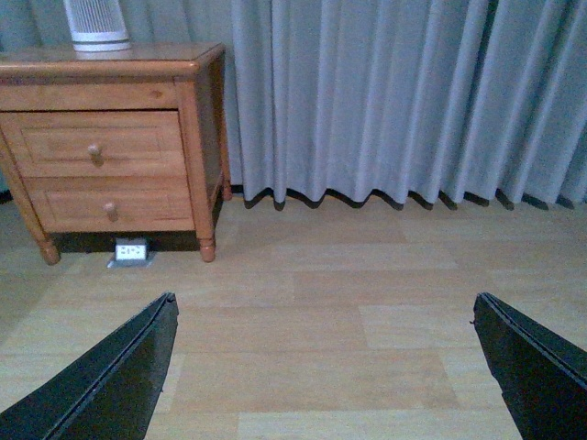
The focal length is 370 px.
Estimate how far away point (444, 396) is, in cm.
66.2
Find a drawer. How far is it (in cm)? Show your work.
Location: (83, 144)
Edge pixels: (9, 145), (181, 143)
Span in the image = √((181 - 9)² + (145 - 143)²) = 172 px
Real span ≈ 37.3 cm
Depth = focal length × real span / span in the image = 370 × 37.3 / 172 = 80.2 cm
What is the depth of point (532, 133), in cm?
102.9
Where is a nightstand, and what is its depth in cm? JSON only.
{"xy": [113, 137], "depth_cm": 78.7}
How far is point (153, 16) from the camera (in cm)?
97.1
